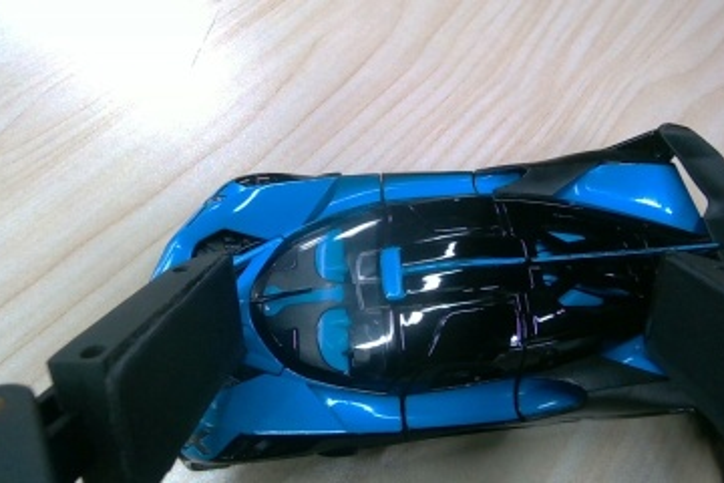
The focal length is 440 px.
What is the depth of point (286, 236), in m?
0.102
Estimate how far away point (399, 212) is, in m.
0.099
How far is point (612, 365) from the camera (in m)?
0.089
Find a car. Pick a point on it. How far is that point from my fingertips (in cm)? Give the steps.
Where the fingertips would meet: pixel (440, 266), depth ≈ 11.2 cm
Car: pixel (445, 288), depth ≈ 8.7 cm
Forward = object depth - fingertip depth = 8.7 - 11.2 = -2.5 cm
Right of the fingertips ≈ -0.1 cm
Down from the fingertips ≈ 0.3 cm
Straight-line distance = √(forward² + right² + down²) = √((-2.5)² + (-0.1)² + 0.3²) = 2.5 cm
